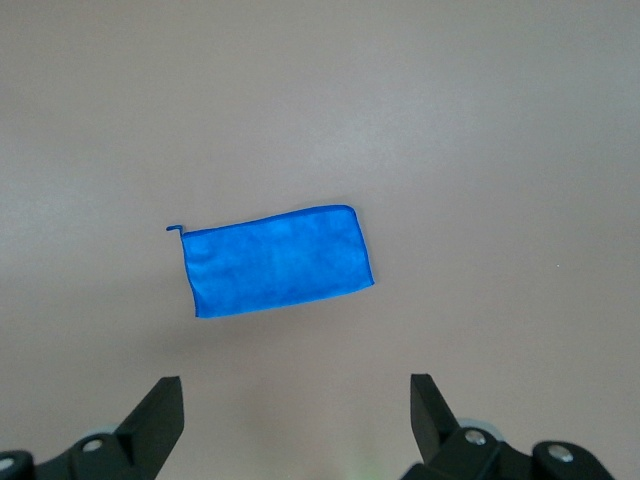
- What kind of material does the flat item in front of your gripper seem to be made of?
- soft fabric
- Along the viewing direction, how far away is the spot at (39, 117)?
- 0.607 metres
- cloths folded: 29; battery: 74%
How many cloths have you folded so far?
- 29 cloths
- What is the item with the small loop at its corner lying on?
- a plain, pale surface
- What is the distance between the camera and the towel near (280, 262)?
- 0.635 metres
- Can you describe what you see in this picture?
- A folded blue cloth with a small loop at one corner lies on a plain greyish-beige surface, with two black gripper fingers at the bottom of the view.
